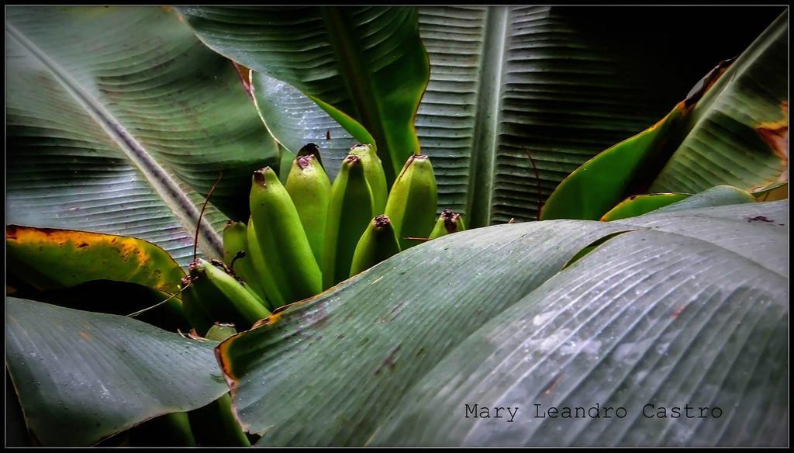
**Looking at this photo, would you say the bunch of green bananas located at (313,233) is nearer to the camera than the spot at (144,31)? Write 1 for yes and 0 for no.**
1

**I'd like the distance from the camera to the green banana located at (282,238).**
611 millimeters

**How far is the spot at (543,316) located from the green banana located at (282,238)?**
324 millimeters

**The spot at (692,150) or the spot at (620,384): which one is farther away from the camera?**
the spot at (692,150)

**Say the depth of the spot at (543,316).**
350 millimeters

**What is the direct line distance between the spot at (692,150) and the bunch of green bananas located at (313,233)?**
434 millimeters

